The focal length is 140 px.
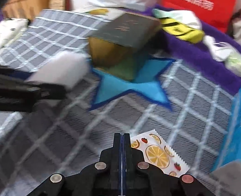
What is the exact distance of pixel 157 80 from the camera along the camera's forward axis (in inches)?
8.41

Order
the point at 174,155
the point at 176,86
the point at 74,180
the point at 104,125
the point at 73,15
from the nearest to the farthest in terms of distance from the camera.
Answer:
the point at 74,180
the point at 174,155
the point at 104,125
the point at 176,86
the point at 73,15

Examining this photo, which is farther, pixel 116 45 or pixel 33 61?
pixel 33 61

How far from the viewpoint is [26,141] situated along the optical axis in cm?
14.1

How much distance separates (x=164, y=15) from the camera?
1.042 ft

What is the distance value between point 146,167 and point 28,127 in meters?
0.156

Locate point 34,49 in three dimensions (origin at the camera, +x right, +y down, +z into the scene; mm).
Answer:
(-194, -110, 264)

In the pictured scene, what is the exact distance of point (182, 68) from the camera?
23.1 cm

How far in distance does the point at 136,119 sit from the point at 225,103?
0.161 m

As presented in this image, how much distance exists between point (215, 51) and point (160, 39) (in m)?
0.139

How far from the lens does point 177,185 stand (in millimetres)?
61

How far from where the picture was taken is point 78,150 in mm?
146

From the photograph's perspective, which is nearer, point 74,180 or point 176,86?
point 74,180

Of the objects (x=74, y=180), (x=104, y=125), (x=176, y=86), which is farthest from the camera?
(x=176, y=86)

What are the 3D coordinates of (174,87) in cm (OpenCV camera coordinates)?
(8.2, -1.5, 20.5)

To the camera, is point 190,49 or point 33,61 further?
point 33,61

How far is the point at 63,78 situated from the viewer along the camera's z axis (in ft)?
0.554

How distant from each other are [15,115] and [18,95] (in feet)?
0.383

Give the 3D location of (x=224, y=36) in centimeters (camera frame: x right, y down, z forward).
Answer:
(29.7, -17.7, 29.5)

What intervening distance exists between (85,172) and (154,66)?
8.11 inches

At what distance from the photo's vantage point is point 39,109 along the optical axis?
17.1cm

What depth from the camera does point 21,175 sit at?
0.116 metres
